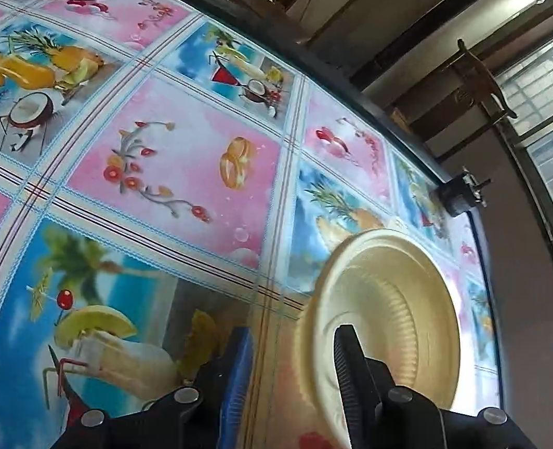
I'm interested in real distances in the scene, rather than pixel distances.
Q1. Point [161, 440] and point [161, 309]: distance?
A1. 99 mm

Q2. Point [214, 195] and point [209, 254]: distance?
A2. 42 mm

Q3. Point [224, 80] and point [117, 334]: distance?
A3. 232 mm

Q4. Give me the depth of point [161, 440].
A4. 56 mm

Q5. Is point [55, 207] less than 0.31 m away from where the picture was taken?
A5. yes

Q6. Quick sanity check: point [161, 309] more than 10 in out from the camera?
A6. no

